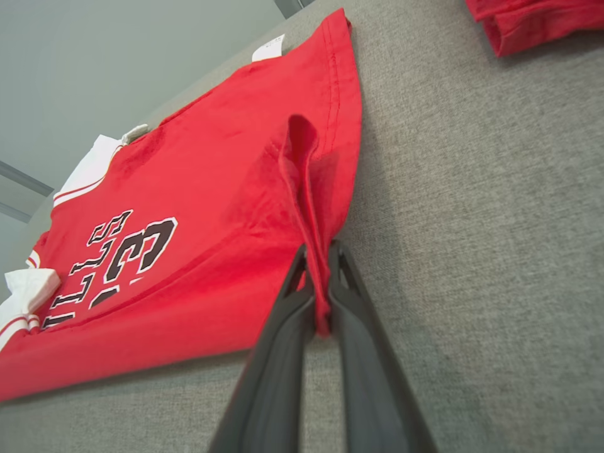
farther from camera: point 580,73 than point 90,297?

Nope

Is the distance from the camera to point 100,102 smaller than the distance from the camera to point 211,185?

Nope

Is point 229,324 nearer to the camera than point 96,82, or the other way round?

Point 229,324

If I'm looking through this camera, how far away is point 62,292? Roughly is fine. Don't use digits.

Twenty-five centimetres

